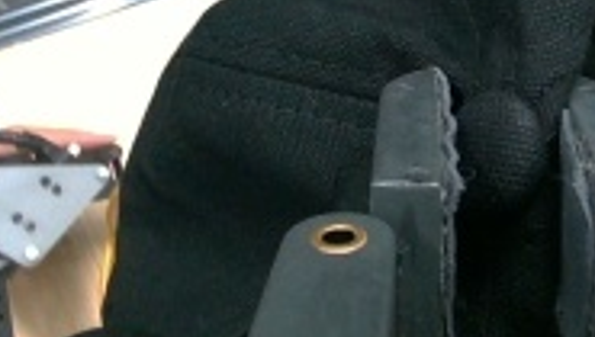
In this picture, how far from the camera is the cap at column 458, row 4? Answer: Around 12.6 cm.
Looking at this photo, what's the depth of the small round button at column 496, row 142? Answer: Maybe 9.9 cm.
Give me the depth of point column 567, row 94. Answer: 10.6 cm.
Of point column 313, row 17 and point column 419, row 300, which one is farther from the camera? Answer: Point column 313, row 17 is more distant.
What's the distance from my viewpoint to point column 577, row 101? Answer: Close to 10.4 cm.
